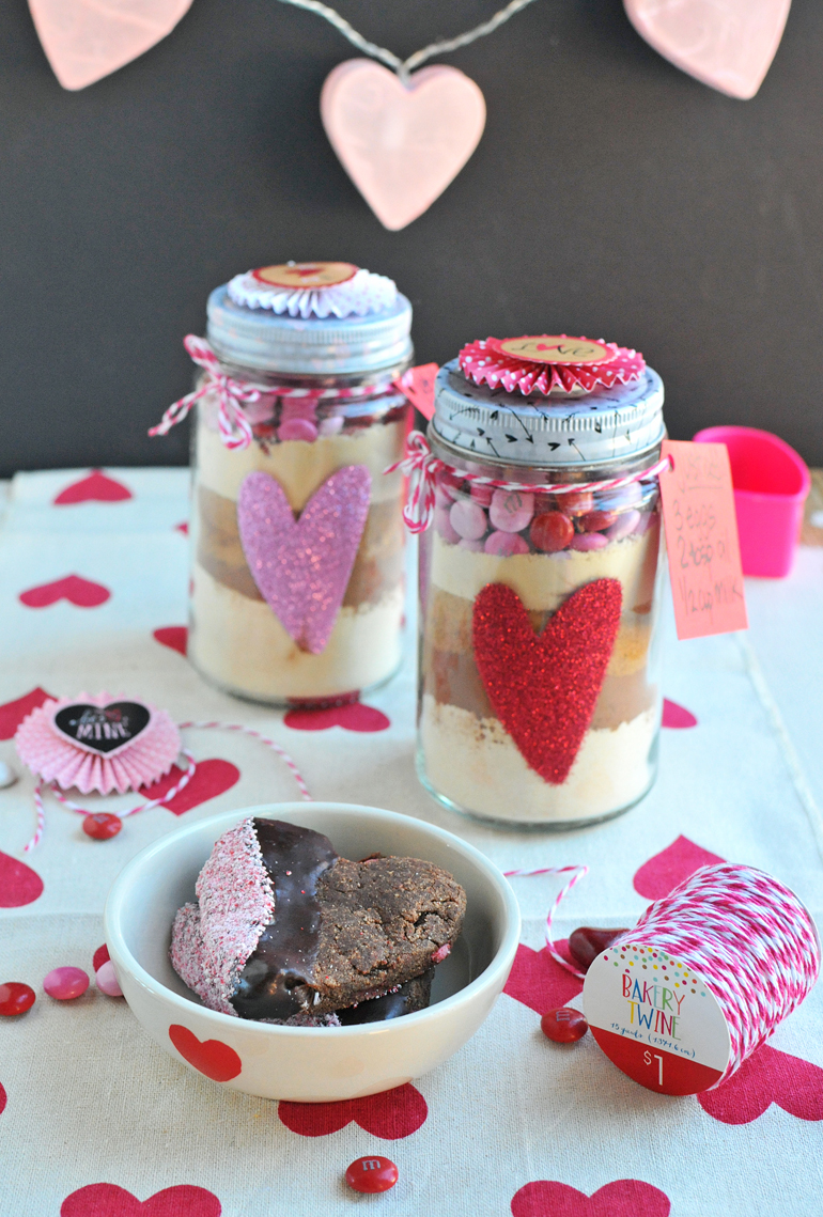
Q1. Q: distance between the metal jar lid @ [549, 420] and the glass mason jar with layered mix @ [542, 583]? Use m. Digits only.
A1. 0.053

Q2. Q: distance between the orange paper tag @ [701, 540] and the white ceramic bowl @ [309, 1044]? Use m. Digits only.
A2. 0.228

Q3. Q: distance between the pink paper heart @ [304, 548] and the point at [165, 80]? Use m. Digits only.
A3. 0.277

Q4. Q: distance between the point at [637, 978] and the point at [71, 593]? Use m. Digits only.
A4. 0.360

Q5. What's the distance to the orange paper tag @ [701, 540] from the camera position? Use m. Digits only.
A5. 0.586

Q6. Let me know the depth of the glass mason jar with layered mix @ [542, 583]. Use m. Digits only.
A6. 0.556

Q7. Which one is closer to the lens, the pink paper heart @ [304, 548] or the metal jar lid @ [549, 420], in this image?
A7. metal jar lid

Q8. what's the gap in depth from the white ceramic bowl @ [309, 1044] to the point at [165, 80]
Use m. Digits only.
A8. 0.344

